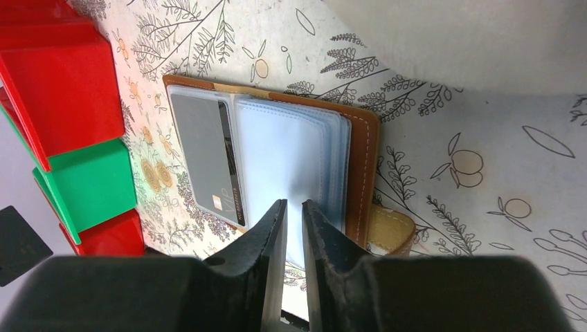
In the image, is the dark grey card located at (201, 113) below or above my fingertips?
above
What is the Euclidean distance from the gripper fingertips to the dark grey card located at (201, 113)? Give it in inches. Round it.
3 in
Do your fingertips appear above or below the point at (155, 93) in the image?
below
